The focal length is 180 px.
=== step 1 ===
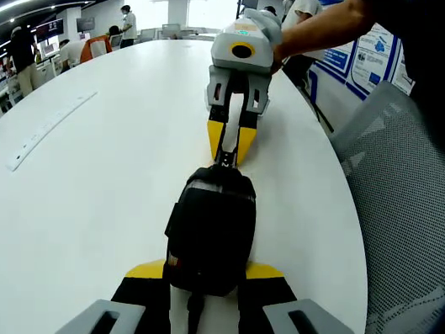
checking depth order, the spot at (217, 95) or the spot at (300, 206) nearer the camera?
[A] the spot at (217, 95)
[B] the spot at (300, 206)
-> [B]
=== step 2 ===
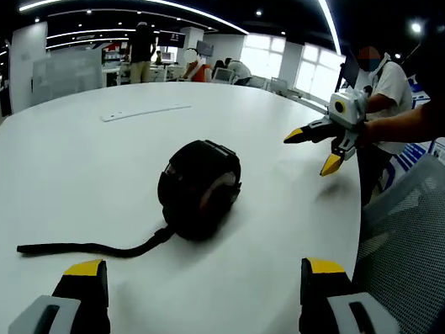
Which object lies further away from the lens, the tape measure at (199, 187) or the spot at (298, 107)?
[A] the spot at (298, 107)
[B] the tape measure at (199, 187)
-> [A]
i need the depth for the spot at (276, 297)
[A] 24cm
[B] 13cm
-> [B]
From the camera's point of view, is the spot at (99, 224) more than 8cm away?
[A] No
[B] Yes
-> [B]
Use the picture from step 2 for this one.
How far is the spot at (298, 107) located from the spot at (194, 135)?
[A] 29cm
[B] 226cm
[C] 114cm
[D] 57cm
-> [C]
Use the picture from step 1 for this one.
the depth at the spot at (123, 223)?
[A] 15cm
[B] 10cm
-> [A]
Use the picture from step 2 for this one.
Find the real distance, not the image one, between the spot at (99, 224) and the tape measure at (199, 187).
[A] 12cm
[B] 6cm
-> [A]
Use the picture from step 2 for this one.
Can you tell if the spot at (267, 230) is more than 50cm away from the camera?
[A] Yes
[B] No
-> [B]
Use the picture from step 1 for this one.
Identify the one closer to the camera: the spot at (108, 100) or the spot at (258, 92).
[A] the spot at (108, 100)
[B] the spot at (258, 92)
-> [B]
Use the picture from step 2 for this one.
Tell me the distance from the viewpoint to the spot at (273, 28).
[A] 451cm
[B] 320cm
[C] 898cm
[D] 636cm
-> [A]
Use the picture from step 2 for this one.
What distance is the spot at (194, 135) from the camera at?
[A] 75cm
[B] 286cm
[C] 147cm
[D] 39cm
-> [D]
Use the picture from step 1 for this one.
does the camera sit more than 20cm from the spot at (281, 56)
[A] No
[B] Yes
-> [B]
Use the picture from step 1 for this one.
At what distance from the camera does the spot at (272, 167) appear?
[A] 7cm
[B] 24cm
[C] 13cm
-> [B]
